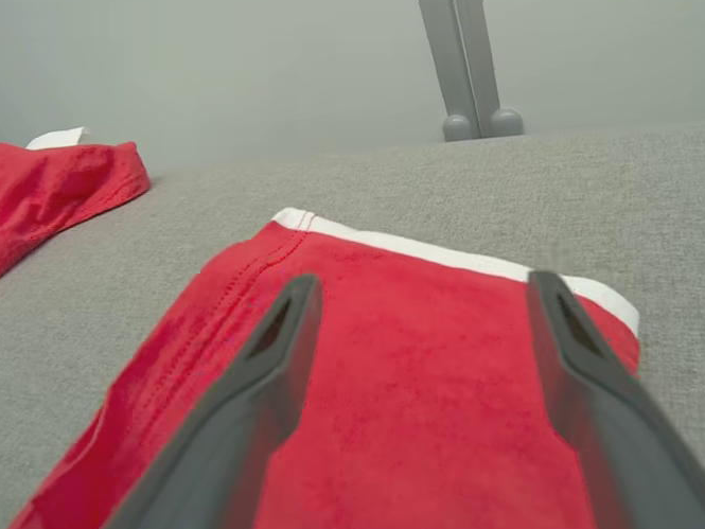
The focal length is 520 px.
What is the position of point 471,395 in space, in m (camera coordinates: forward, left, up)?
(0.159, -0.036, -0.041)

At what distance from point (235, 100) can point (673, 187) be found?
0.683m

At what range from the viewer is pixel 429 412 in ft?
0.522

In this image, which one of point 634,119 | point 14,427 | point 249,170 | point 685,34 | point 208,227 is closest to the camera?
point 14,427

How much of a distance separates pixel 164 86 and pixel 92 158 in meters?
0.426

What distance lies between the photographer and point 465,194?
0.305 meters

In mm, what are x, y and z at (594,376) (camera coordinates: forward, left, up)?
(78, -37, -17)

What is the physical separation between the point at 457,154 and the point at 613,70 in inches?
12.85

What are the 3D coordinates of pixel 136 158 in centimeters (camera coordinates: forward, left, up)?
(48.0, 19.2, 9.5)

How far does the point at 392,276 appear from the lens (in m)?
0.196

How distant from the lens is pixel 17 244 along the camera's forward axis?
0.435 m

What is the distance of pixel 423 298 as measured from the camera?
18.6 cm

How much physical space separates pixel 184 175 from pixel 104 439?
0.354m

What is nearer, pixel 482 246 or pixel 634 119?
pixel 482 246

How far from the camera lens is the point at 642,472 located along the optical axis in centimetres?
6.4

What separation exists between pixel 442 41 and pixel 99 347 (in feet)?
1.663

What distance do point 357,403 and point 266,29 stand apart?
2.139ft

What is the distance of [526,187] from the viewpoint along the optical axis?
0.965 ft

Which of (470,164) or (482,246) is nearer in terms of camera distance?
(482,246)

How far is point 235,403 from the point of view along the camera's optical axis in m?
0.077

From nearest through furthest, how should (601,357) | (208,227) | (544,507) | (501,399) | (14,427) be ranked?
(601,357) < (544,507) < (501,399) < (14,427) < (208,227)

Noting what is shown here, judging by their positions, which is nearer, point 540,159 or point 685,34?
point 540,159

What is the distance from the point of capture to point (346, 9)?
636 millimetres
